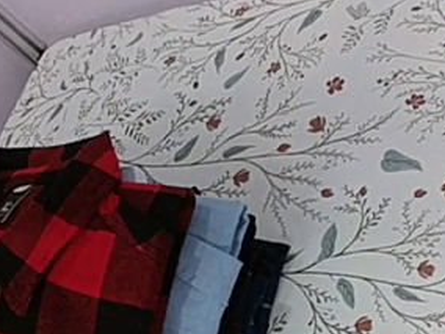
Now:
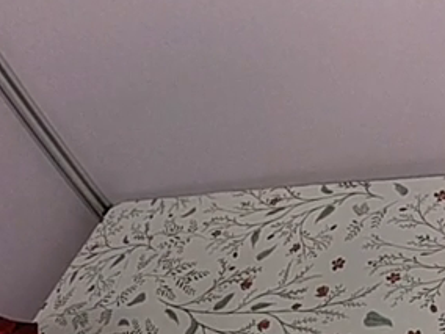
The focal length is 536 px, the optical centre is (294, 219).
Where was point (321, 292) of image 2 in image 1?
[316, 126]
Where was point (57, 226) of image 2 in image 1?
out of view
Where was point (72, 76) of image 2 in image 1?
out of view
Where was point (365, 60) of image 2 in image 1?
out of view
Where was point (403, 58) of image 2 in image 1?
out of view
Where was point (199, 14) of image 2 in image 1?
out of view
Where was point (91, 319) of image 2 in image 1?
hidden
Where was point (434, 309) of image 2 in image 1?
out of view
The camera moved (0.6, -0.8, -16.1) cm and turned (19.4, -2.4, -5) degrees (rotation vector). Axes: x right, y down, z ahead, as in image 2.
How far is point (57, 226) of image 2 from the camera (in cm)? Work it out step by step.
Match in image 1: out of view, so can't triangulate
Depth ≈ 90.5 cm
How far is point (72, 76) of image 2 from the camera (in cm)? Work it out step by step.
Match in image 1: out of view, so can't triangulate
Depth ≈ 75.6 cm
